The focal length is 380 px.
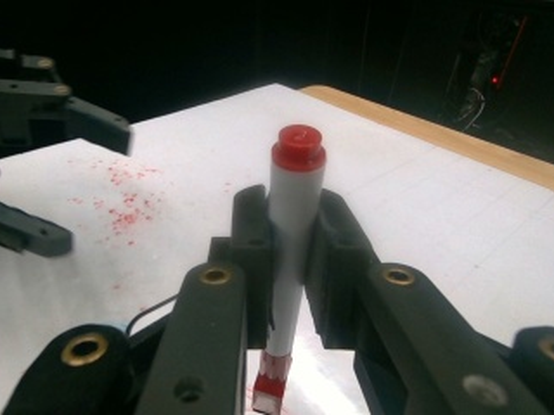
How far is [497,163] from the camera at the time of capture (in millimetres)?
434

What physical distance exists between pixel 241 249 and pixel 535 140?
195.5 centimetres

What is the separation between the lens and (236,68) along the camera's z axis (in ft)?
4.241

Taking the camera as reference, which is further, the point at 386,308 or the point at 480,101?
the point at 480,101

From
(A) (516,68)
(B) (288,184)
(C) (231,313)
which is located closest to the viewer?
(C) (231,313)

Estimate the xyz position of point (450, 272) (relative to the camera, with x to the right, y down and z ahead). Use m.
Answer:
(0.122, 0.046, 0.273)

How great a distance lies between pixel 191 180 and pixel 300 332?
196 mm

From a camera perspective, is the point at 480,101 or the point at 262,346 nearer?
the point at 262,346

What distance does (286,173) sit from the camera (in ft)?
0.261

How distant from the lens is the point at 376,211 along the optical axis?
0.328 m

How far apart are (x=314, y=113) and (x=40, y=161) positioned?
0.330 m

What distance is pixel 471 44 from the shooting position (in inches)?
65.03

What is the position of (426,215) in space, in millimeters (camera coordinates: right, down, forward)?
(126, 7, 326)

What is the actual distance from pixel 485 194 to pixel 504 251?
0.079 m

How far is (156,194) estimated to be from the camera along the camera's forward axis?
1.114ft

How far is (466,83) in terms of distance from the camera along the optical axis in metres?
1.736

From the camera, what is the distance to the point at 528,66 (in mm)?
1643

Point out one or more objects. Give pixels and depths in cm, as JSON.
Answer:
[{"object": "white marker", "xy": [295, 208], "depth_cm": 8.4}]
